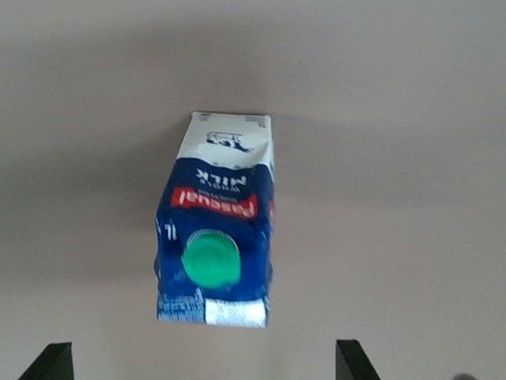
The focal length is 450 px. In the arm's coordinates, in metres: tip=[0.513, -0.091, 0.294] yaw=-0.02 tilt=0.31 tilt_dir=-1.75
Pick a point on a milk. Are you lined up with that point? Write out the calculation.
Milk: pixel (214, 242)
Spot straight below the gripper: (227, 169)
Gap right in the image ≈ -0.004 m
Gap up in the image ≈ -0.014 m
Image right, in the arm's axes = (cos(yaw), sin(yaw)) = (cos(-0.02), sin(-0.02)) = (1.000, -0.020)
Image up, in the arm's axes = (-sin(yaw), cos(yaw)) = (0.020, 1.000)
Move = gap right × image right + gap up × image up = -0.004 × (1.000, -0.020) + (-0.014) × (0.020, 1.000) = (-0.004, -0.014) m
Goal = tip + move = (0.513, -0.091) + (-0.004, -0.014) = (0.509, -0.105) m
Length of the move = √((-0.004)² + (-0.014)²) = 0.015 m
Lined up (within 0.02 m)? 0.015 < 0.02, so yes
